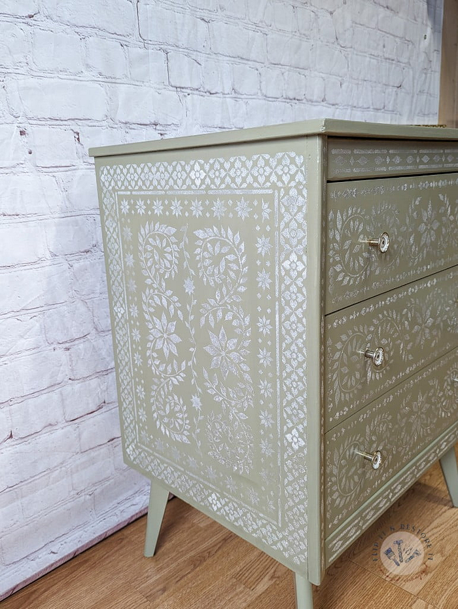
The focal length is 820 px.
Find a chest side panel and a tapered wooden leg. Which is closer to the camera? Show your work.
Chest side panel: pixel (215, 329), depth ≈ 124.0 cm
Tapered wooden leg: pixel (154, 516), depth ≈ 148.6 cm
Comparison: 124.0 < 148.6
Closer: chest side panel
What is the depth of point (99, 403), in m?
1.54
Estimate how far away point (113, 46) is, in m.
1.45
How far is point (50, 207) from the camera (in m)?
1.41
